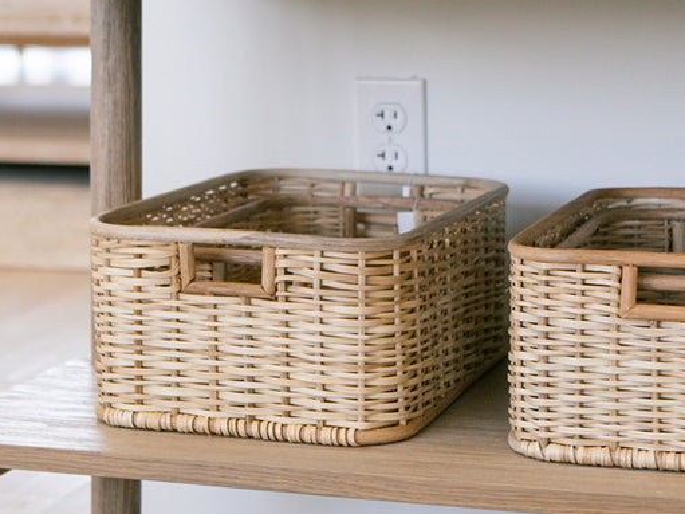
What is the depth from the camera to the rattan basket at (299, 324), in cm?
109.4
